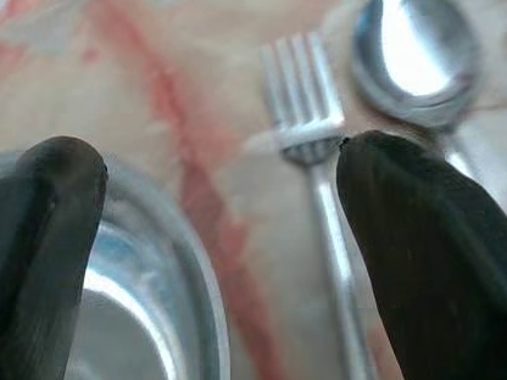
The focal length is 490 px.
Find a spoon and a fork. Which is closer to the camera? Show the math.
Spoon: pixel (417, 40), depth ≈ 16.4 cm
Fork: pixel (308, 101), depth ≈ 18.4 cm
Depths: 16.4 < 18.4
Answer: spoon
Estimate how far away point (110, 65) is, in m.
0.251
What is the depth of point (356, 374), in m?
0.123
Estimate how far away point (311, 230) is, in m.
0.152
